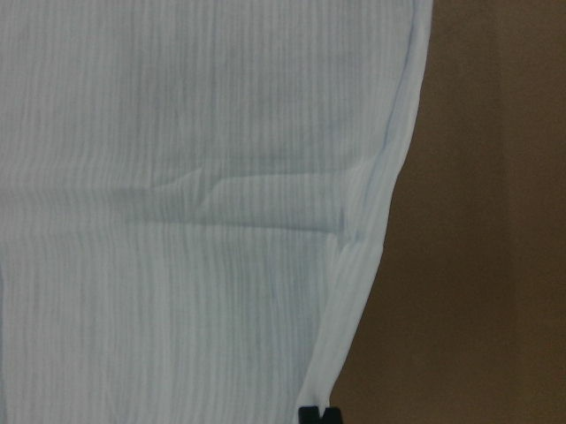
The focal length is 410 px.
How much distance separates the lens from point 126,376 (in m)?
0.226

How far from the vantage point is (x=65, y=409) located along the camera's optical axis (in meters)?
0.227

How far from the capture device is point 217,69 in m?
0.234

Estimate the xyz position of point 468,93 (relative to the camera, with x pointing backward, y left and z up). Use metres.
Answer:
(-0.223, -0.100, 0.064)

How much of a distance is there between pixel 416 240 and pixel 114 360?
17.9 cm

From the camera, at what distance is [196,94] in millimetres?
234

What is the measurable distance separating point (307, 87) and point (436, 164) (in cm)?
8.3

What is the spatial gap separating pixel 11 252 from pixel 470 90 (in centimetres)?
27.4

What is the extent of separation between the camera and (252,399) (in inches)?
8.67

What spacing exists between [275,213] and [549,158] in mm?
149

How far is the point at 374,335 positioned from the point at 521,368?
77 millimetres

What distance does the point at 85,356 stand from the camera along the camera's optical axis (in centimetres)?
22.8

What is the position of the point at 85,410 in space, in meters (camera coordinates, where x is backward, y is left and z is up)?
(-0.226, 0.110, -0.111)

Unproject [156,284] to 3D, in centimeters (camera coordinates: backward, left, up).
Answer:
(-22.8, 7.1, -4.1)

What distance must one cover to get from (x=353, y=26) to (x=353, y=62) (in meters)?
0.021

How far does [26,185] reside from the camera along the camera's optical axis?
0.236m

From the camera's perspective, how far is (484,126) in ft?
0.725

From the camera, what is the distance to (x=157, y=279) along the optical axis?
8.97 inches
